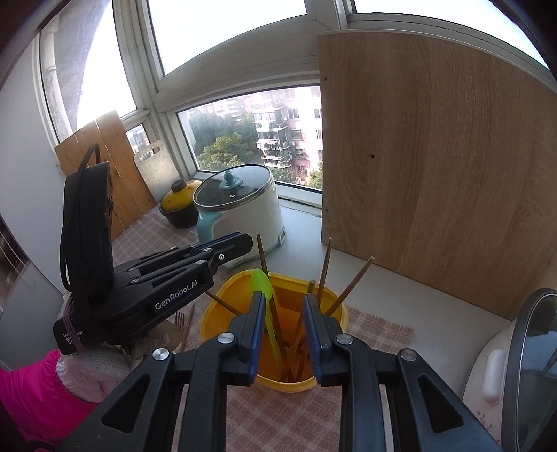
What's the z-distance of the spot at pixel (276, 199) from the camera?
approx. 42.6 centimetres
How far into the scene is the spot at pixel (134, 323), counting from the camera?
approx. 9.0 centimetres
Give me the range from the camera to the spot at pixel (162, 296).
approx. 10.4 centimetres
How far is the spot at pixel (403, 80) from where the picture was taken?
approx. 19.0 centimetres
